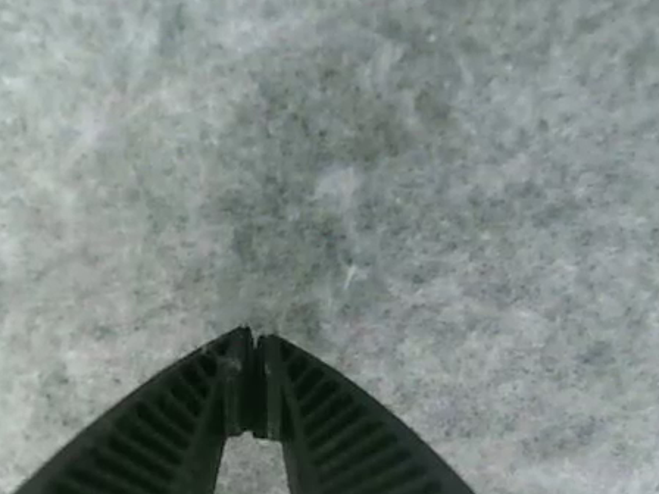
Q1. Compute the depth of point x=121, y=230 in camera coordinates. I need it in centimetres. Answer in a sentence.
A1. Point x=121, y=230 sits 12.9 centimetres from the camera.

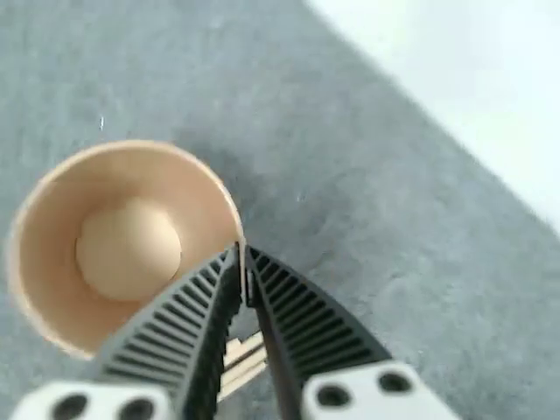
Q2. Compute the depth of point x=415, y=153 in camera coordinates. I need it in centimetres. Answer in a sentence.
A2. Point x=415, y=153 sits 28.1 centimetres from the camera.

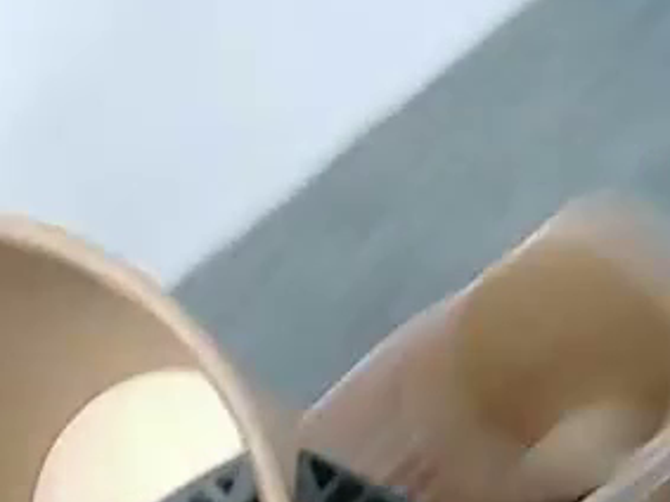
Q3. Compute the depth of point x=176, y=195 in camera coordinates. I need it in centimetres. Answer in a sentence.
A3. Point x=176, y=195 sits 63.3 centimetres from the camera.

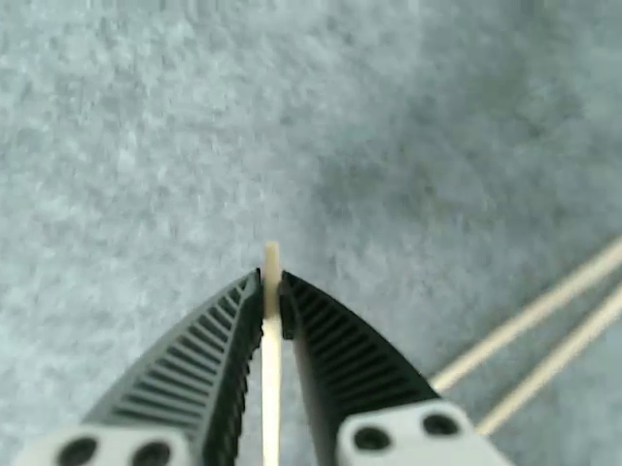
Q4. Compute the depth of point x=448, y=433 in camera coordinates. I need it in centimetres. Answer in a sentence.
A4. Point x=448, y=433 sits 7.1 centimetres from the camera.

